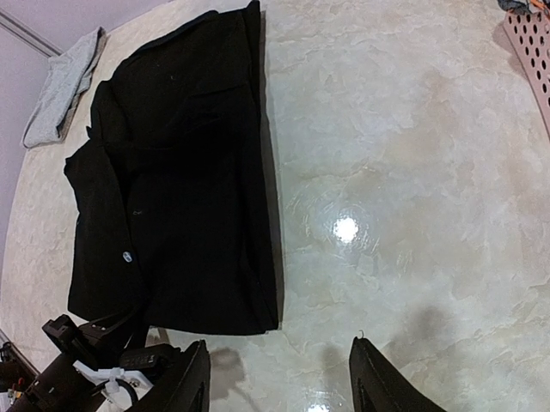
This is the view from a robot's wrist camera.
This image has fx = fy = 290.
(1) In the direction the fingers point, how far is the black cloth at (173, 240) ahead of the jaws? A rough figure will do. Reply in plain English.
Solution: Approximately 158 mm.
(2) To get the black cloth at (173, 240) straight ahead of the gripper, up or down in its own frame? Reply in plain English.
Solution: Shift down.
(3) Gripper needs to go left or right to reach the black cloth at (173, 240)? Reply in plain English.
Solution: For the black cloth at (173, 240), it's left.
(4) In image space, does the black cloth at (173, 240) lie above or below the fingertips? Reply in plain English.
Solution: In the shot, the black cloth at (173, 240) is above the fingertips.
